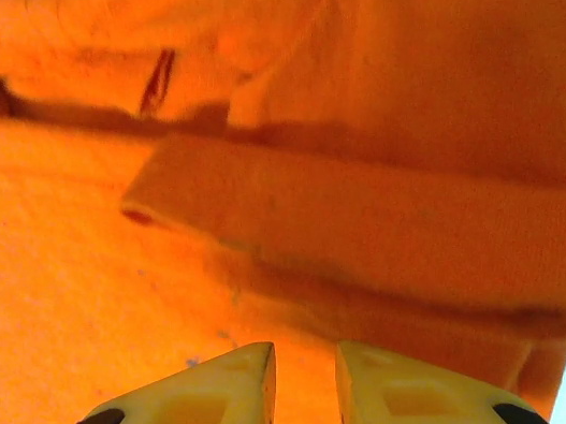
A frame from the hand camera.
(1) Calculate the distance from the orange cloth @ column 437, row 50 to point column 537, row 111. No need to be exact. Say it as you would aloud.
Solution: One inch.
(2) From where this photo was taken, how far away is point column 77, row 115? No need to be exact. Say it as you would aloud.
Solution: Four inches.
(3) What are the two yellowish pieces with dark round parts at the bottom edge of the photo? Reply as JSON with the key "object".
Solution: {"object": "gripper fingers"}
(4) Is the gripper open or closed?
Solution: Slightly open
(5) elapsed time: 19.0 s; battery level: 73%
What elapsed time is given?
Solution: 19.0 s
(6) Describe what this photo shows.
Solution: A rumpled piece of orange fabric, possibly a garment, fills almost the whole view, with folds and shadows running across it. Two yellowish gripper fingers reach in from the bottom edge. A small pale patch shows at the lower right edge.
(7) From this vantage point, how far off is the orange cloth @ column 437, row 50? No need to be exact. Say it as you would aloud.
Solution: Three inches.
